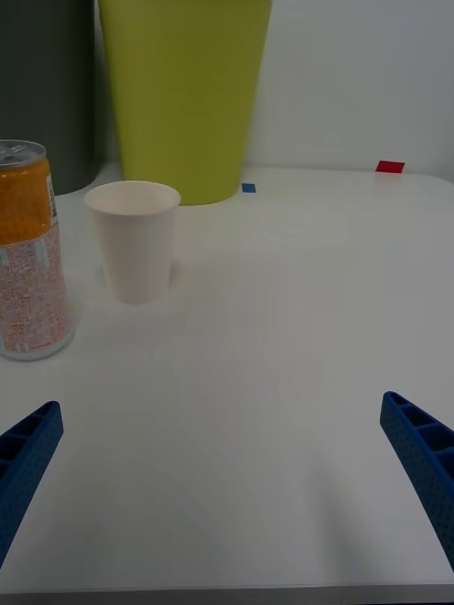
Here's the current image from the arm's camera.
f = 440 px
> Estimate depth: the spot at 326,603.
The depth of the spot at 326,603 is 19.5cm.
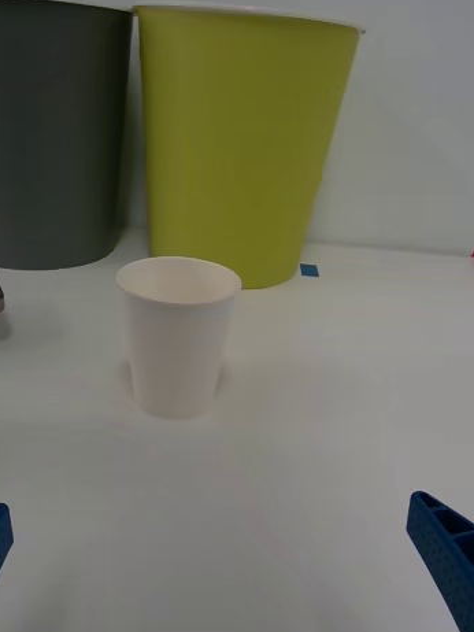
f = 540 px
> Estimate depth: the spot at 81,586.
The depth of the spot at 81,586 is 21.5cm.
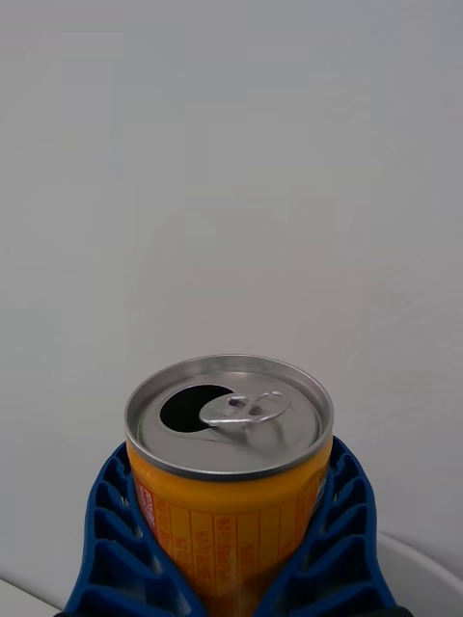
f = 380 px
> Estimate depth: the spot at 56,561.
The depth of the spot at 56,561 is 40.8cm.
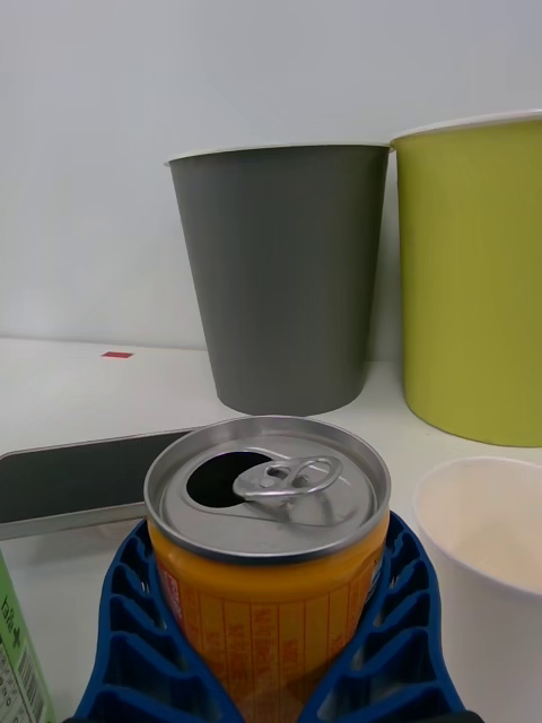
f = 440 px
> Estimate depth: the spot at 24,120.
The depth of the spot at 24,120 is 57.5cm.
